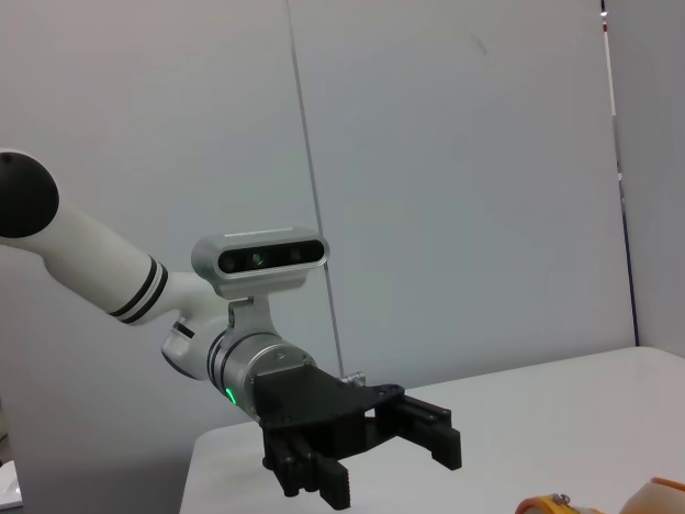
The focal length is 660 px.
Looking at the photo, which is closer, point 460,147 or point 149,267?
point 149,267

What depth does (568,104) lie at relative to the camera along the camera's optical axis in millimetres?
861

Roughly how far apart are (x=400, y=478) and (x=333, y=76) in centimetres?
47.5

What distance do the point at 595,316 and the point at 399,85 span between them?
0.410 metres

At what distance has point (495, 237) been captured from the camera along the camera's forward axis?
87.5cm

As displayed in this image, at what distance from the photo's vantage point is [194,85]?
798mm

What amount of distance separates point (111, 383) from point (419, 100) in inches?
20.35

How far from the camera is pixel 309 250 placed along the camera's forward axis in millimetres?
464

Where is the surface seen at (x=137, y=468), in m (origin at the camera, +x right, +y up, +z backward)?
(-0.254, -0.263, -0.836)

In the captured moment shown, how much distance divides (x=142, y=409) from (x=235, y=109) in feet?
1.262

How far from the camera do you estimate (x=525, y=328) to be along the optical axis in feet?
2.943

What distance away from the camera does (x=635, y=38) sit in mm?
794

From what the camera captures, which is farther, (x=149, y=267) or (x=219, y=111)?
(x=219, y=111)

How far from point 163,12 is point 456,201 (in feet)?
1.386

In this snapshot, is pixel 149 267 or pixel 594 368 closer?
pixel 149 267

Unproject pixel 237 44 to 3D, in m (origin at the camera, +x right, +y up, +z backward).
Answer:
(-0.125, 0.254, -0.799)

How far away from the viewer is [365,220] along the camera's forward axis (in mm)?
848

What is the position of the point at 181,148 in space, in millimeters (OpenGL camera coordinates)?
(-193, 130, -805)

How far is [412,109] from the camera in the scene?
838mm

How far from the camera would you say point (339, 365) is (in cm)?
87.0

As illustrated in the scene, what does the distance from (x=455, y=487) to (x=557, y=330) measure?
370mm
